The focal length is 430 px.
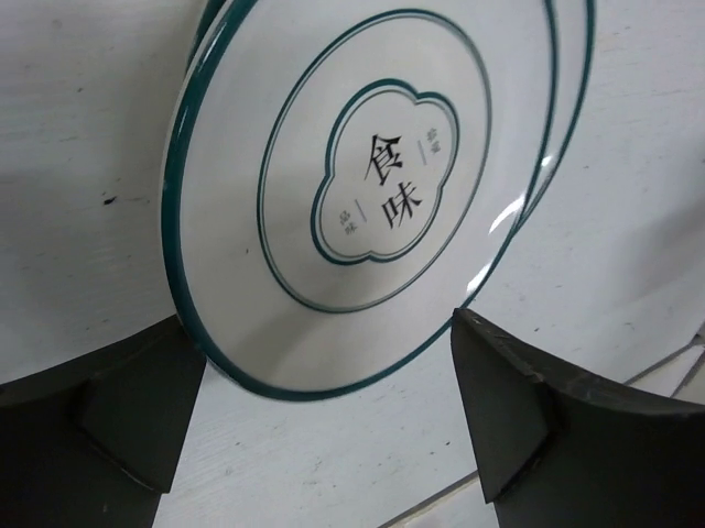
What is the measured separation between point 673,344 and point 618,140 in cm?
47.0

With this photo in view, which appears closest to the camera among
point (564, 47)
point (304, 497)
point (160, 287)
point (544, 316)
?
point (160, 287)

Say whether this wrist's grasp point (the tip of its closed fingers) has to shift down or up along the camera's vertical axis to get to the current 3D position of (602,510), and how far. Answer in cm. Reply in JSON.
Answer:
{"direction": "down", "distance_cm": 2.1}

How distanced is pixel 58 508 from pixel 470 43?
0.599ft

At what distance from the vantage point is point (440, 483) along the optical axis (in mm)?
436

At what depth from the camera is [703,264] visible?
0.47 metres

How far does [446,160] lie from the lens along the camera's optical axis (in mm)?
183

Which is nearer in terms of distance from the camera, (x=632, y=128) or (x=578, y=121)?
(x=578, y=121)

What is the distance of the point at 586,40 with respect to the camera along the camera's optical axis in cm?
19.5

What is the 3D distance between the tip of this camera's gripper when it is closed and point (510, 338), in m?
0.06

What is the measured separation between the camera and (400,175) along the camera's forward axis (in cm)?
17.4

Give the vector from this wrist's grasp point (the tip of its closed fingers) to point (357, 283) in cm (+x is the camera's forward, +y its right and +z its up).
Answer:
(3.8, 1.1, 1.0)

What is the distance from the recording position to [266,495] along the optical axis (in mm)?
288

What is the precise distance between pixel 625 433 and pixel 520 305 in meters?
0.27

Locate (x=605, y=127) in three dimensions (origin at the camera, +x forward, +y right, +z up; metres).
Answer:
(0.249, 0.152, 0.082)

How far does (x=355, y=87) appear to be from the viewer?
14.5 cm

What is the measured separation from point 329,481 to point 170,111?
0.28 meters

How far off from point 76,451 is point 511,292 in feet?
0.91

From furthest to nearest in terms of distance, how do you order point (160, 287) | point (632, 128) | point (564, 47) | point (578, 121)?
point (632, 128) → point (578, 121) → point (564, 47) → point (160, 287)

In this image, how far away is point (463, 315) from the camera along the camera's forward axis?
13.4cm

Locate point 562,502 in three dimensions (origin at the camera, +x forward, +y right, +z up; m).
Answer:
(0.075, 0.038, -0.041)

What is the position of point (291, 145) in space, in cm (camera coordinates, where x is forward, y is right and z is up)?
(14.2, -1.7, 4.0)

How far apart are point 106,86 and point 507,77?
0.494 ft

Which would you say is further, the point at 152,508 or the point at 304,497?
the point at 304,497

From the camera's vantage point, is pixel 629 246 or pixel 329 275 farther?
pixel 629 246

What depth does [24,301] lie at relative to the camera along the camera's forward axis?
0.14 metres

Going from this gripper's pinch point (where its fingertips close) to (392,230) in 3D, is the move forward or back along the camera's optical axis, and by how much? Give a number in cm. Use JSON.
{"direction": "forward", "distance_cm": 3.5}
